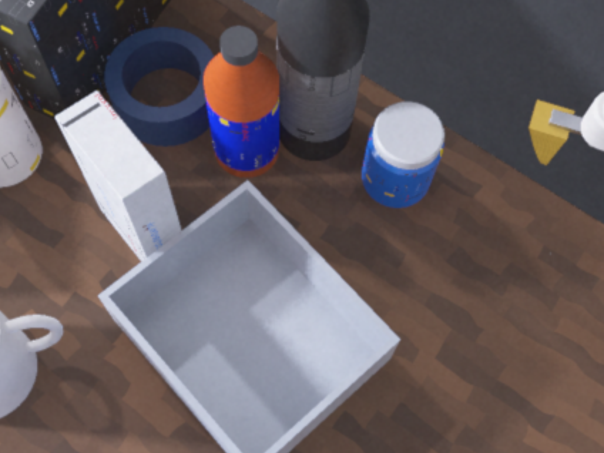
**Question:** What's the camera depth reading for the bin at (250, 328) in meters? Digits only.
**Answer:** 0.749

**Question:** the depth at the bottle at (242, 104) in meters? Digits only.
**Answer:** 0.692

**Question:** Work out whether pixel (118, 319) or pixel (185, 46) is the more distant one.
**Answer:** pixel (185, 46)

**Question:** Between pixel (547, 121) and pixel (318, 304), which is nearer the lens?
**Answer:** pixel (547, 121)

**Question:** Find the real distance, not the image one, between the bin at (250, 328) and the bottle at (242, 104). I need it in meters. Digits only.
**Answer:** 0.204

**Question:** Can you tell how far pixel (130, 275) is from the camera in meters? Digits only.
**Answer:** 0.696

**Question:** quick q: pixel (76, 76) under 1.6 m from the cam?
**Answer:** yes

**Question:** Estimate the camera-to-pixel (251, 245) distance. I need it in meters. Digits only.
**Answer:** 0.781

